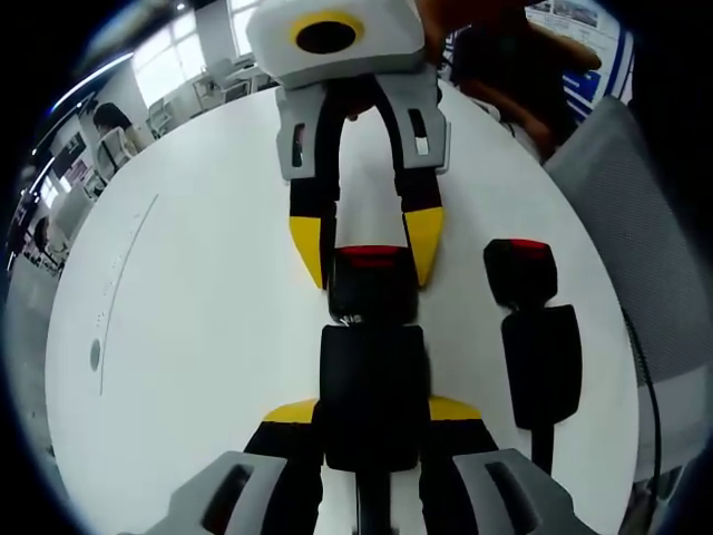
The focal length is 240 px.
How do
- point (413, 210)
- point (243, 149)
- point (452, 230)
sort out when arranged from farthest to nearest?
point (243, 149) > point (452, 230) > point (413, 210)

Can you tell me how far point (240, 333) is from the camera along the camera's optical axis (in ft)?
0.472

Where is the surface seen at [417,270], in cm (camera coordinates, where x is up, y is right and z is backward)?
(0.9, 2.9, -13.4)

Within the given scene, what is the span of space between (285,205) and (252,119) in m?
0.298

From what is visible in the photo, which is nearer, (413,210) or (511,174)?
(413,210)

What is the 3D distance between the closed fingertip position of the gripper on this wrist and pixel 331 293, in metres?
0.061

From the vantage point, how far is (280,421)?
0.079 metres

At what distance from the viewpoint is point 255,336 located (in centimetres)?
14.3

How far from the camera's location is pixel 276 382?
0.424 ft

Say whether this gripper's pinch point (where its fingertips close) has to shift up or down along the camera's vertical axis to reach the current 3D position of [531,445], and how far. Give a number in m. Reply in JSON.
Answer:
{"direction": "down", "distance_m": 0.042}

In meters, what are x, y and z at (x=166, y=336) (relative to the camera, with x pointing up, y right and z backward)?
(-0.043, -0.170, -0.143)

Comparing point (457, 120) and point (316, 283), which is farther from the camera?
point (457, 120)

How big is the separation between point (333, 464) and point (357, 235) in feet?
0.497

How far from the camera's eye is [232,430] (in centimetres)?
11.3

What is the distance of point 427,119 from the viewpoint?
0.321ft

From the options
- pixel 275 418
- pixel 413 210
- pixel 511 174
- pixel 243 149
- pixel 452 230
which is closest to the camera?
pixel 275 418

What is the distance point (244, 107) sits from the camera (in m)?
0.375

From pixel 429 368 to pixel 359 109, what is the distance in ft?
0.586

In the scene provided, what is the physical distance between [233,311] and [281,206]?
4.03 inches

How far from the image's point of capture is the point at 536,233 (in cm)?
17.3

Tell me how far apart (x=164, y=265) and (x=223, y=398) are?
0.157 metres

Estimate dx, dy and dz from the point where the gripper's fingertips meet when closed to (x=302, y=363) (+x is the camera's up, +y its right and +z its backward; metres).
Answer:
(0.011, -0.043, -0.019)

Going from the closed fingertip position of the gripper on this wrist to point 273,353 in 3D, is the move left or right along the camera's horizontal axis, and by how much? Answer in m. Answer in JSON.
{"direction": "left", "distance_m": 0.063}

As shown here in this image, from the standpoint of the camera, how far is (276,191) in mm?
207

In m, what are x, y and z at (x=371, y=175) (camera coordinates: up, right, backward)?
(0.105, 0.004, -0.209)

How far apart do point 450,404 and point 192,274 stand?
0.713ft
